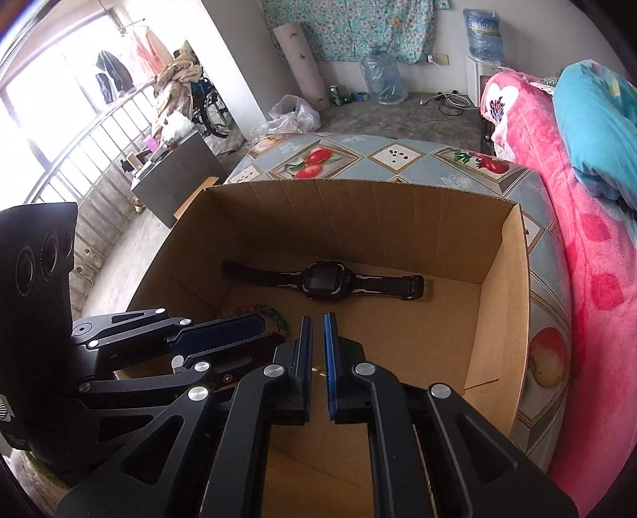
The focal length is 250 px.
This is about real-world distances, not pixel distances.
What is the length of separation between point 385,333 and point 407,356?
0.03 m

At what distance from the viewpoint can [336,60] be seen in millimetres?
1414

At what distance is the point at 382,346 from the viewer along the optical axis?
20.9cm

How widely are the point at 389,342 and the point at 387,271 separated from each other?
7.4cm

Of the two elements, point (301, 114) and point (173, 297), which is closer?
point (173, 297)

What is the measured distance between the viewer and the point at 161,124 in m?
1.38

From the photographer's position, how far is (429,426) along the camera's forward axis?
58 millimetres

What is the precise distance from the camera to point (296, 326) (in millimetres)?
247

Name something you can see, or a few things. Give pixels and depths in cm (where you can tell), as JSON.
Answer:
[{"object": "black watch", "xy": [325, 281], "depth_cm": 24.8}, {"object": "fruit-patterned cloth", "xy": [358, 152], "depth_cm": 38.0}, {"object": "coloured bead bracelet", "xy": [275, 315]}, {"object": "open cardboard box", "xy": [506, 271], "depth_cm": 12.9}]

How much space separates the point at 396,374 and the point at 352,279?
10.3 cm

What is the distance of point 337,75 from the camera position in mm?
1533

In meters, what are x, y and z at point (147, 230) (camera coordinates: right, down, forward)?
(-1.347, -0.268, 1.611)

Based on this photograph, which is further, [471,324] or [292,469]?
[471,324]

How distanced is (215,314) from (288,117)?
5.029 feet

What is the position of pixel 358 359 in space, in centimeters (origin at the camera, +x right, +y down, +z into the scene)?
(1.6, 3.7, 8.8)

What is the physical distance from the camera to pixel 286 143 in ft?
1.60

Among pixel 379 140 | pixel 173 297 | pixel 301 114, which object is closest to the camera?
pixel 173 297

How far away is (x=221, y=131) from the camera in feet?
5.99
